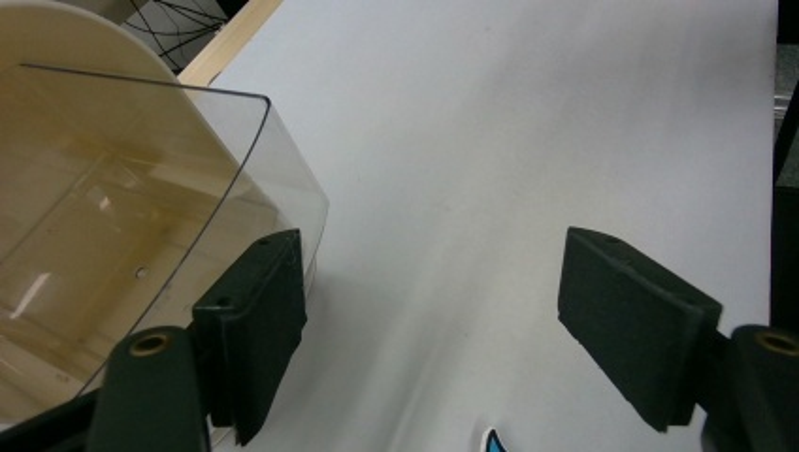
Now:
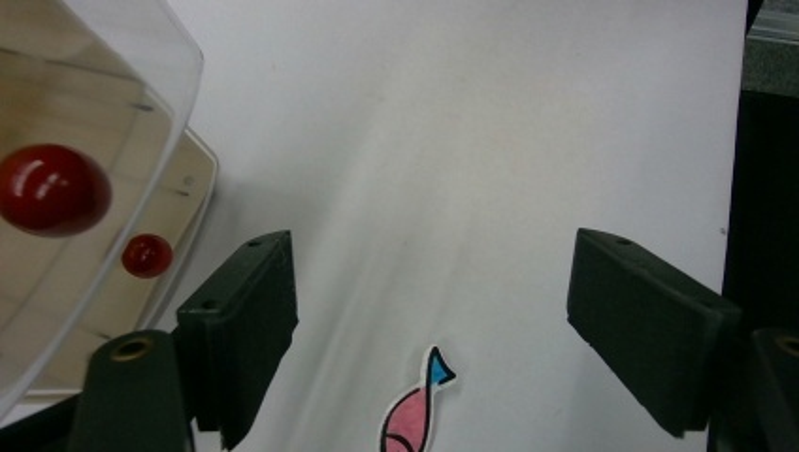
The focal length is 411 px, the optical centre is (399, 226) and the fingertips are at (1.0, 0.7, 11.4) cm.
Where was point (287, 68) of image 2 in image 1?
[370, 181]
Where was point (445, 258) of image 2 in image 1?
[501, 350]
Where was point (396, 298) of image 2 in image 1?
[459, 383]
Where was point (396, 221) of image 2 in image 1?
[459, 314]
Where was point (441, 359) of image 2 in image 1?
[498, 440]
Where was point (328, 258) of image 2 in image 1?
[400, 344]
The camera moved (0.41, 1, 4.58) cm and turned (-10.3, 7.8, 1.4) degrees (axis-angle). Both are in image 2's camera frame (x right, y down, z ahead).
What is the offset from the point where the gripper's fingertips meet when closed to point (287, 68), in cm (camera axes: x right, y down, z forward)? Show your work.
Same point in image 1: (370, 181)
Lens distortion: small
With the camera's turn undone = (370, 181) rotated by (10.3, -7.8, -1.4) degrees = (308, 104)
Disparity in y = 104 − 68 = 36 px
Pixels from centre = 104 − 226 = -122 px
Depth = (focal length × move down − pixels from centre × move ahead) / disparity = (411 × 1 − (-122) × 4.58) / 36 = (411 − (-558.76)) / 36 = 969.76 / 36 = 26.9 cm
Right of the camera = (x − centre x) × depth / focal length = (287 − 399) × 26.9 / 411 = -7.3 cm
Down from the camera = (y − centre y) × depth / focal length = (68 − 226) × 26.9 / 411 = -10.3 cm
Offset = (right, down, depth) − fingertips = (-7.3, -10.3, 26.9) − (1.0, 0.7, 11.4) = (-8.3, -11.0, 15.5) cm
Between the fingers? no
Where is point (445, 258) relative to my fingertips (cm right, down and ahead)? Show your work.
Same point in image 1: (501, 350)
Lens distortion: small
With the camera's turn undone = (501, 350) rotated by (10.3, -7.8, -1.4) degrees = (442, 269)
Disparity in y = 269 − 258 = 11 px
Pixels from centre = 269 − 226 = 43 px
Depth = (focal length × move down − pixels from centre × move ahead) / disparity = (411 × 1 − 43 × 4.58) / 11 = (411 − 196.94) / 11 = 214.06 / 11 = 19.5 cm
Right of the camera = (x − centre x) × depth / focal length = (445 − 399) × 19.5 / 411 = 2.2 cm
Down from the camera = (y − centre y) × depth / focal length = (258 − 226) × 19.5 / 411 = 1.5 cm
Offset = (right, down, depth) − fingertips = (2.2, 1.5, 19.5) − (1.0, 0.7, 11.4) = (1.2, 0.8, 8.1) cm
Between the fingers? no
